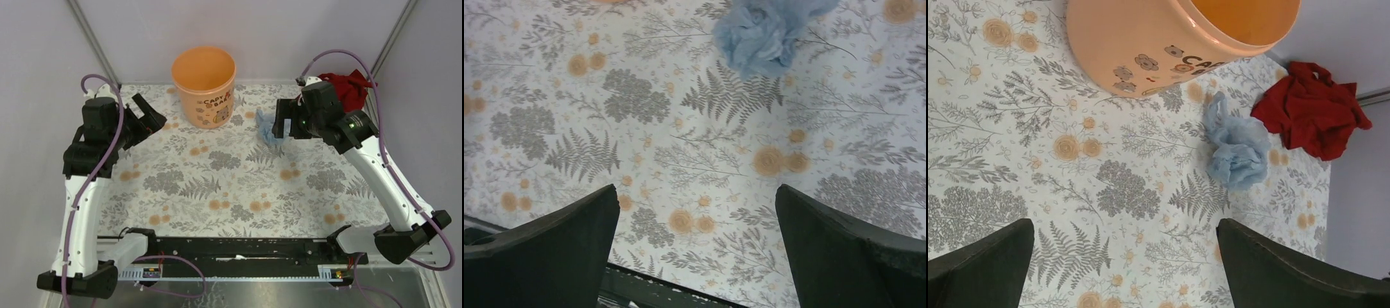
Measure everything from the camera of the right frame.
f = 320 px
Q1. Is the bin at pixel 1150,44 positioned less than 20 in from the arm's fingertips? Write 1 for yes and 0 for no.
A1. 1

